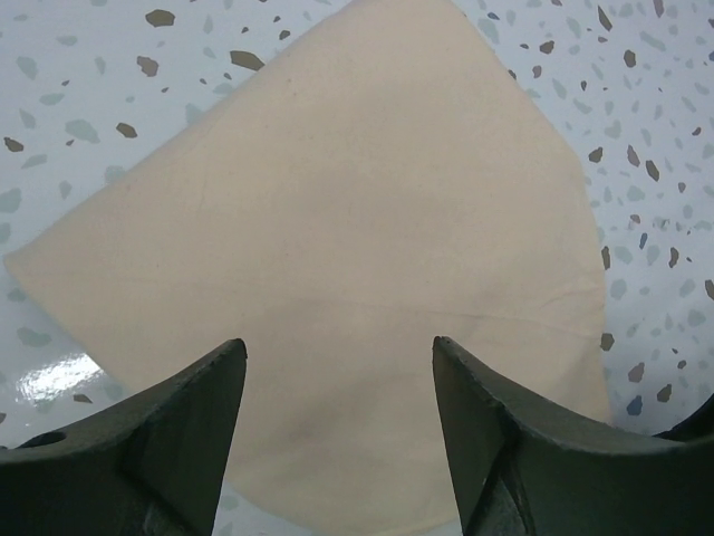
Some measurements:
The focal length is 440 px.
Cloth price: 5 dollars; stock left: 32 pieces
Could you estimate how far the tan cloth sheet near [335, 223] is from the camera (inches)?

11.7 in

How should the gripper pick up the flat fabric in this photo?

Pinch it gently at an edge or corner and lift it slowly.

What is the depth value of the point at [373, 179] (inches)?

12.1 in

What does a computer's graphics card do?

It processes and produces the images shown on the screen.

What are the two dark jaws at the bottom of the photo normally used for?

They are used to grip and pick up objects.

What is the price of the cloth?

5 dollars

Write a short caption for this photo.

Beige cloth on a speckled surface

